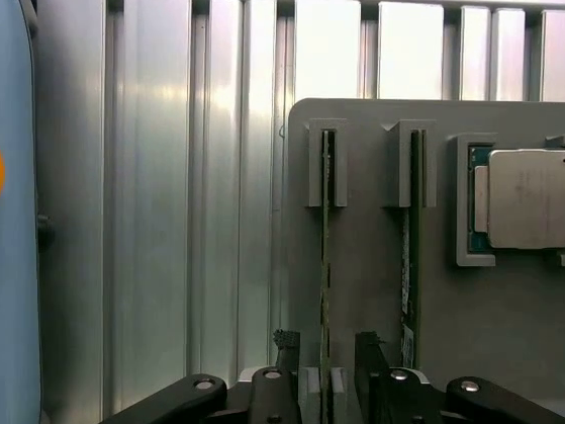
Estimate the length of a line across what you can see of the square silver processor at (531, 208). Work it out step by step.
Actual size ≈ 4.3 cm
Edges: (531, 149), (531, 248)
Size in the image = 248 − 149 = 99 px
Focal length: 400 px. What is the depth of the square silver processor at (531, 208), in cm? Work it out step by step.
Distance = focal length × actual size / size in the image = 400 × 4.3 / 99 = 17.4 cm
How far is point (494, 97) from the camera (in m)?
0.191
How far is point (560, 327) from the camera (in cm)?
18.7
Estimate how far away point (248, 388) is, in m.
0.105
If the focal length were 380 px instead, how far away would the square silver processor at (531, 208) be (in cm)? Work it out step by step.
Distance = focal length × actual size / size in the image = 380 × 4.3 / 99 = 16.5 cm
